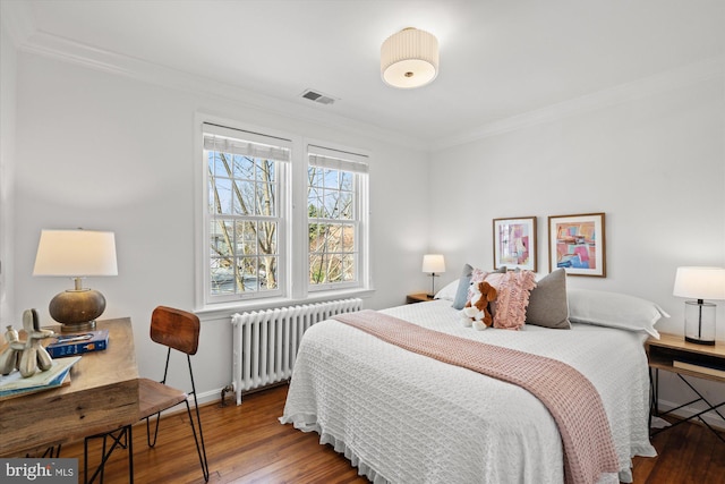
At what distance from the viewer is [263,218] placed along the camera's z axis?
309 centimetres

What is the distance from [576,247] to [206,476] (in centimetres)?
327

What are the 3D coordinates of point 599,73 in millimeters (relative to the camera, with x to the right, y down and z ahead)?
(1795, -1277, 2535)

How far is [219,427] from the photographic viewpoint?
7.79ft

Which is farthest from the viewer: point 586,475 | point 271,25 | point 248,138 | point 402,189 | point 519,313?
point 402,189

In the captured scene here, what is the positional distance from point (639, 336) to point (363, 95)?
279 centimetres

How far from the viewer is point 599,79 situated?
2641 mm

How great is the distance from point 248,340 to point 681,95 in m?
3.87

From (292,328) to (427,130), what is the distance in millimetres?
2629

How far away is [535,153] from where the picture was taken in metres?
3.35

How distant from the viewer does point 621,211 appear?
9.18 ft

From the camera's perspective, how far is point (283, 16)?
1.91 metres

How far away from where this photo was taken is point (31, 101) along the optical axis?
6.86ft

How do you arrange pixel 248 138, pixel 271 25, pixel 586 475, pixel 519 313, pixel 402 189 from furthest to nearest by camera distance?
pixel 402 189 → pixel 248 138 → pixel 519 313 → pixel 271 25 → pixel 586 475

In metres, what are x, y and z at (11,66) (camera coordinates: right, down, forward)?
(-2.02, -1.01, 1.93)

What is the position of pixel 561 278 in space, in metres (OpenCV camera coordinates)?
(1.48, 0.27, 2.49)

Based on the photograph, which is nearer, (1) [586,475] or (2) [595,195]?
(1) [586,475]

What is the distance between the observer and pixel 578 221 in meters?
3.01

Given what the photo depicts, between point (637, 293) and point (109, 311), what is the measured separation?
3.99 meters

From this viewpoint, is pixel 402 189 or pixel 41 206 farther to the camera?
pixel 402 189

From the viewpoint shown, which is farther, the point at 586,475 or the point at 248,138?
the point at 248,138

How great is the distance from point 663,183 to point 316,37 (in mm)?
2797

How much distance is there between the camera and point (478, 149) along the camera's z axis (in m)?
3.82
